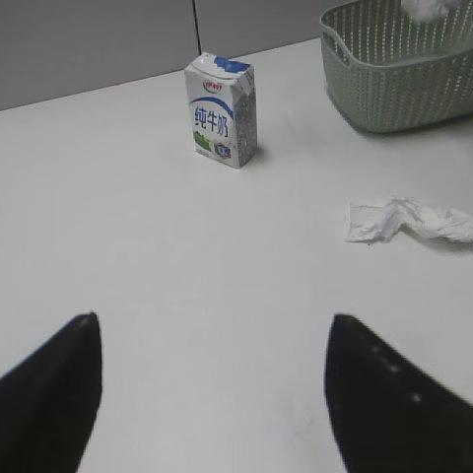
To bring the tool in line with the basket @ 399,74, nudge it right.
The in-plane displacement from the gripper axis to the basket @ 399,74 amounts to 18.7 cm right and 4.1 cm up.
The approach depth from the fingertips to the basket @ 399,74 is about 40.0 cm.
